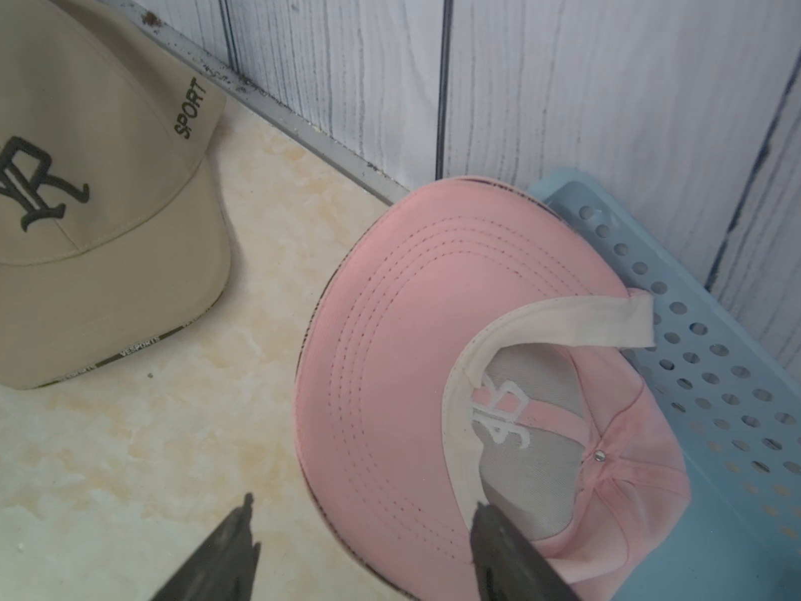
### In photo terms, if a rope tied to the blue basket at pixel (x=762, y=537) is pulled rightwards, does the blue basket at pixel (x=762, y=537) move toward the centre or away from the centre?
Away from the centre.

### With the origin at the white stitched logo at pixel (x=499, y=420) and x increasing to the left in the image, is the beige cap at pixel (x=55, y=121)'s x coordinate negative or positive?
Positive.

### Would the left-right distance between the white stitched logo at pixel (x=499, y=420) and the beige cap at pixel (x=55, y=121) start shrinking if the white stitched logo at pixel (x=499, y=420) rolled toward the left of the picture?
Yes.

